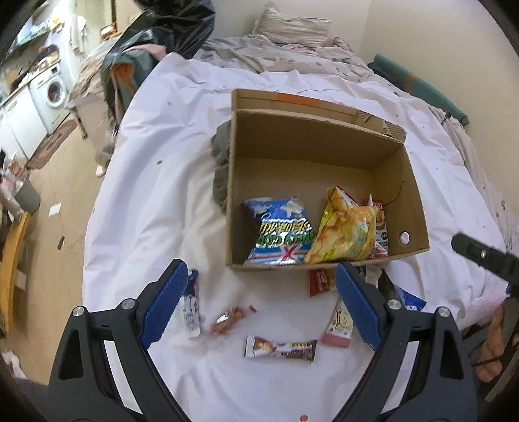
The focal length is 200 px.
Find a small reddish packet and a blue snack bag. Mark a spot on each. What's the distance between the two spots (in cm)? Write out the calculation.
Small reddish packet: pixel (229, 320), depth: about 21.3 cm
Blue snack bag: pixel (281, 232), depth: about 23.0 cm
Offset in the image plane: about 12.4 cm
Depth offset = 23.0 - 21.3 = 1.7 cm
Total distance = sqrt(offset in the image plane^2 + depth offset^2) = sqrt(12.4^2 + 1.7^2) = 12.5 cm
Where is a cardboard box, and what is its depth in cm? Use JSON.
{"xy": [412, 208], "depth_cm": 24.9}
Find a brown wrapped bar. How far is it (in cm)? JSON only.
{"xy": [281, 347], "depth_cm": 19.3}
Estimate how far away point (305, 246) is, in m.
0.232
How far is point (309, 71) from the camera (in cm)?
73.0
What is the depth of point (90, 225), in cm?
24.2
